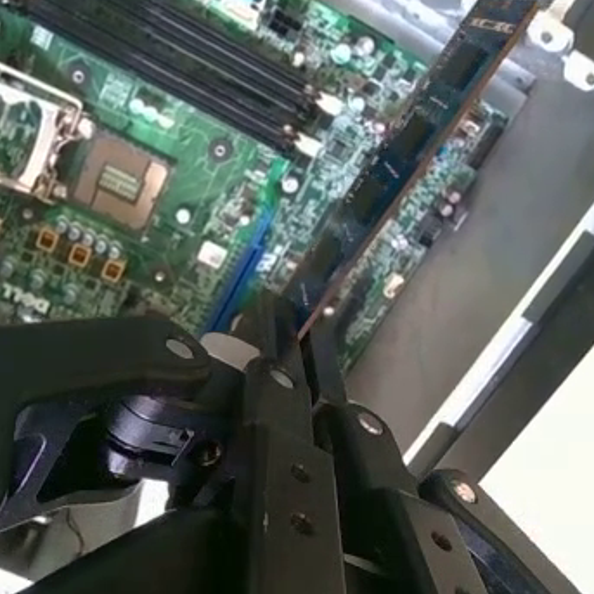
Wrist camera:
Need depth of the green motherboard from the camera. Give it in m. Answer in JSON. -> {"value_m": 0.352}
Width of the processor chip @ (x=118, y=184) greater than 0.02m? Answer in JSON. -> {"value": true}
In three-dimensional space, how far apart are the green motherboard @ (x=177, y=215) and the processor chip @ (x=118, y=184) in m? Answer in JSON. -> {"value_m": 0.033}
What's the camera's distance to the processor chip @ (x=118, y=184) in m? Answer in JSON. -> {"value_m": 0.347}
